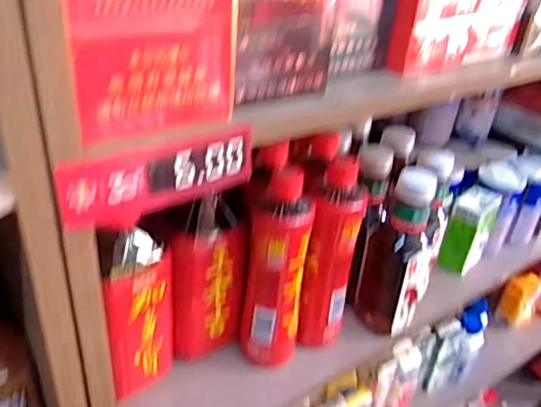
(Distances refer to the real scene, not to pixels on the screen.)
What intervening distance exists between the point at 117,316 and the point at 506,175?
1.934 feet

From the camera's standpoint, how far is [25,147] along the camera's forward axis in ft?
0.885

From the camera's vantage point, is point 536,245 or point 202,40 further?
point 536,245

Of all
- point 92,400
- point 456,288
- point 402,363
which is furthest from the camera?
point 402,363

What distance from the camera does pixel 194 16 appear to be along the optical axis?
11.93 inches

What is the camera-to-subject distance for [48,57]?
0.845ft

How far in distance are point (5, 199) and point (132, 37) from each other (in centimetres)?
10.8

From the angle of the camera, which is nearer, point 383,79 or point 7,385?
point 7,385

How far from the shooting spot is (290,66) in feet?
1.249

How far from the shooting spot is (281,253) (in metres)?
0.503

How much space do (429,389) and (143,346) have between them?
648mm

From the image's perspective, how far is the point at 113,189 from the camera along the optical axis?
0.306m

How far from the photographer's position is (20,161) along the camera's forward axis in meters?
0.271

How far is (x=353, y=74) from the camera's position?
0.455 meters

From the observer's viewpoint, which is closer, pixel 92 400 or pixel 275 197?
pixel 92 400

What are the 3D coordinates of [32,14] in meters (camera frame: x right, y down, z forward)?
(-0.110, -0.087, 0.245)

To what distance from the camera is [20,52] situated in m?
0.249

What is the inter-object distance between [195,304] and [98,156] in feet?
0.901

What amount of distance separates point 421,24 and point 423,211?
201mm

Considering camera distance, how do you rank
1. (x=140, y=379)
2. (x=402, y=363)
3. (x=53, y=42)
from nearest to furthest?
1. (x=53, y=42)
2. (x=140, y=379)
3. (x=402, y=363)

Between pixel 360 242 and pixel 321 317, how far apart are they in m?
0.108

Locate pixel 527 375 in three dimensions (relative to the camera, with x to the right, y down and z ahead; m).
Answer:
(0.657, 0.440, 1.365)

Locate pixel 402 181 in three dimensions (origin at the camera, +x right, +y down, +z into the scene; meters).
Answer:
(0.142, -0.024, 0.575)
